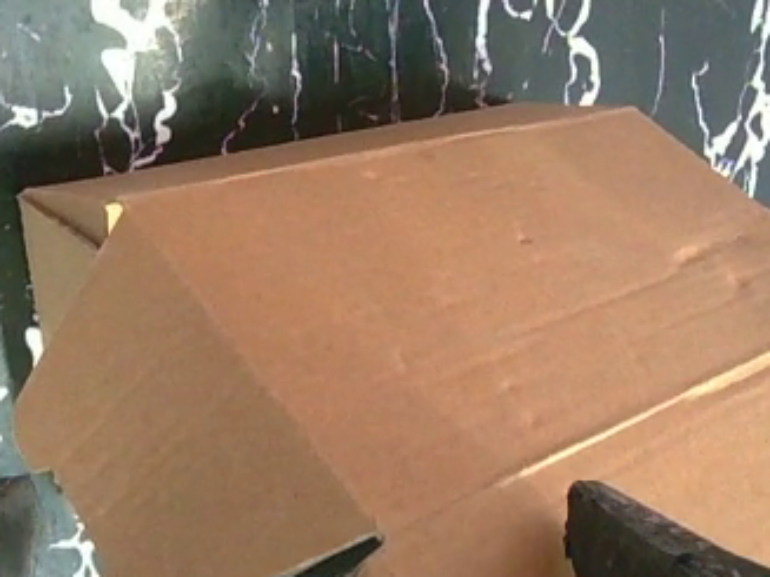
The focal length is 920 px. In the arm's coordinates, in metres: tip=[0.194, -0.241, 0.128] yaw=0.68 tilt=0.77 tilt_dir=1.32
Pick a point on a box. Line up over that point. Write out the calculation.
Box: pixel (321, 345)
Going straight down, the gripper lands at: (275, 481)
Error right in the image ≈ 0.021 m
Error up in the image ≈ 0.014 m
Image right, in the arm's axes = (cos(yaw), sin(yaw)) = (cos(0.68), sin(0.68)) = (0.778, 0.629)
Image up, in the arm's axes = (-sin(yaw), cos(yaw)) = (-0.629, 0.778)
Move = error right * image right + error up * image up = 0.021 * (0.778, 0.629) + 0.014 * (-0.629, 0.778) = (0.008, 0.024) m
Goal = tip + move = (0.194, -0.241) + (0.008, 0.024) = (0.202, -0.217) m
Length of the move = sqrt(0.008^2 + 0.024^2) = 0.025 m
Lined up to begin with (within 0.02 m)? 0.025 >= 0.02, so no
